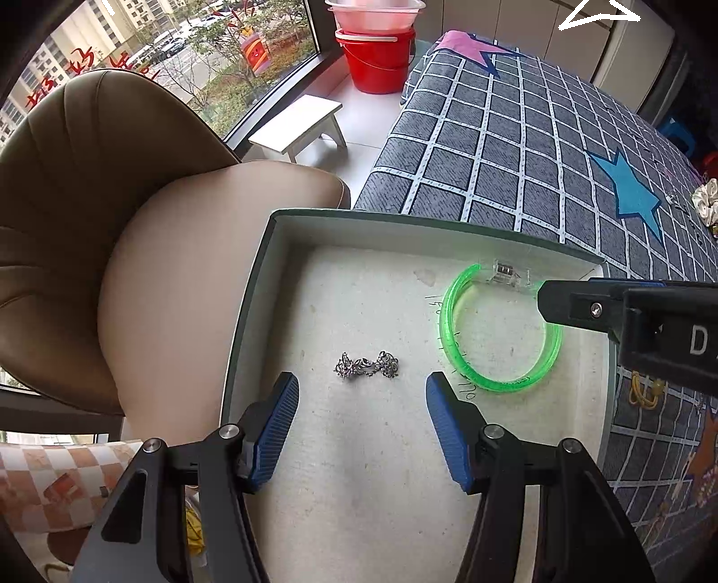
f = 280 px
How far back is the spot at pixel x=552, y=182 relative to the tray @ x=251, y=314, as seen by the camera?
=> 3.9 cm
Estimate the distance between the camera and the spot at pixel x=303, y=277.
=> 16.9 cm
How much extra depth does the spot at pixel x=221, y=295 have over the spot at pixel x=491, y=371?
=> 16.4 cm
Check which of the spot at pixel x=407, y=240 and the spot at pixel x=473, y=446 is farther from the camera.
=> the spot at pixel x=407, y=240
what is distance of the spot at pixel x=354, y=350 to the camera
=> 15.3 cm
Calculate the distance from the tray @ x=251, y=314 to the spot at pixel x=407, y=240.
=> 9.6 cm
